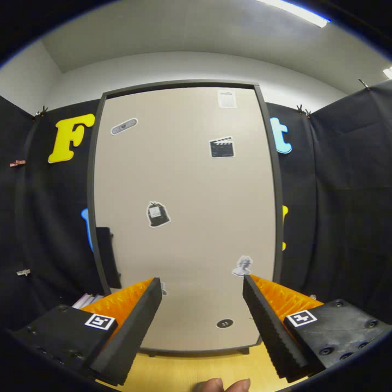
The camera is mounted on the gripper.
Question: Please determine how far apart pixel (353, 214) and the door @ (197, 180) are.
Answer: Somewhere around 87.0 cm.

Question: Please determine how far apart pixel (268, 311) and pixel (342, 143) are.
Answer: Somewhere around 102.8 cm.

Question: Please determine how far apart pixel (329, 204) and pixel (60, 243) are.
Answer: Somewhere around 140.9 cm.

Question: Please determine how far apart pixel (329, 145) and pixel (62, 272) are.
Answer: Somewhere around 164.2 cm.

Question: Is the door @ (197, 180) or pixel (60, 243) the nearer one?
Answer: It looks like the door @ (197, 180) is nearer.

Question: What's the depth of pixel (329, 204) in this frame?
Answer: Around 75.4 cm.

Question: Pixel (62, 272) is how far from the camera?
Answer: Pixel (62, 272) sits about 66.6 cm away.

